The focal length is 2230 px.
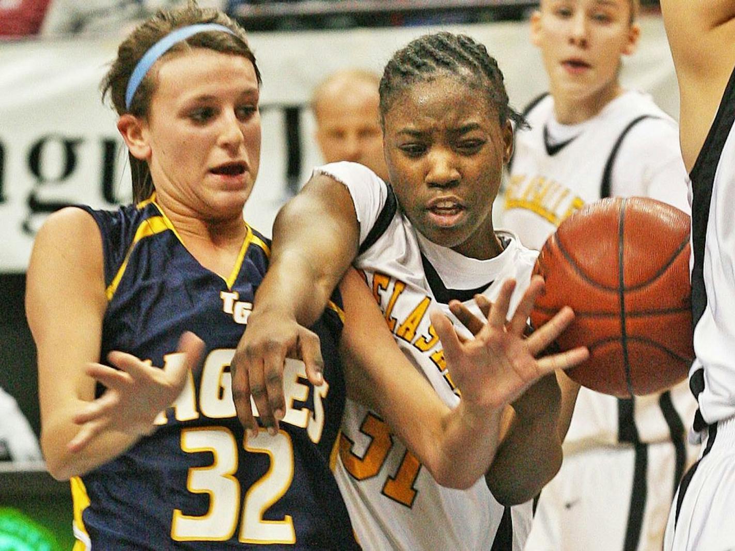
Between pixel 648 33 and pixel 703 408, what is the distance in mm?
5197

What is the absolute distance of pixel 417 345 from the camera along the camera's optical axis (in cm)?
510

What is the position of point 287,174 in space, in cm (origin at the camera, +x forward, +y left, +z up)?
(930, 33, 42)

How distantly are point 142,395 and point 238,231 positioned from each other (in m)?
1.05

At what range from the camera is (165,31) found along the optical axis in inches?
200

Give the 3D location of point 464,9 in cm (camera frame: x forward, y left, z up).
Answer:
(934, -41, 111)

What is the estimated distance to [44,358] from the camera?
4.49 m

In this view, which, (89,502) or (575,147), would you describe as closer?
(89,502)

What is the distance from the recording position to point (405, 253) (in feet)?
17.1

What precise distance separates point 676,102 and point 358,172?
14.2 ft

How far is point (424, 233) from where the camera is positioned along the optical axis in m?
5.14

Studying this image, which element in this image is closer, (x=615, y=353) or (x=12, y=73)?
(x=615, y=353)

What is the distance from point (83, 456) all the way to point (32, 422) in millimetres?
4689

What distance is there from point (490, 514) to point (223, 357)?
96 centimetres

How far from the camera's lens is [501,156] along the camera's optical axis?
515 centimetres

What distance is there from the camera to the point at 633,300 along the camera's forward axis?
4.53 meters

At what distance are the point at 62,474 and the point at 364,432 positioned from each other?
915 mm

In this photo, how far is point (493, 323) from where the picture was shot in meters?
4.23

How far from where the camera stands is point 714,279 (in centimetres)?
421

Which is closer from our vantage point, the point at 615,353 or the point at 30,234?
the point at 615,353

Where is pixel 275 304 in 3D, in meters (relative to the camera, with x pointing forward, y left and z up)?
(4.46, 0.18, -0.06)
